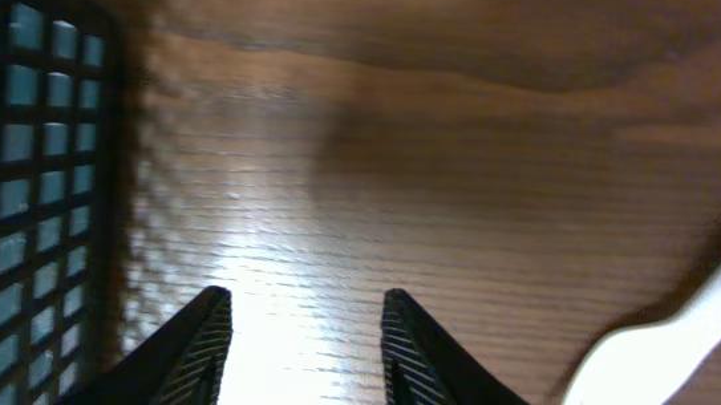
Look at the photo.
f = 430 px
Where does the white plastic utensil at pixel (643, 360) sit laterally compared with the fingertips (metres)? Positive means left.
-0.107
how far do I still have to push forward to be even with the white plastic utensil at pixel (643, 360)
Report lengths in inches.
1.0
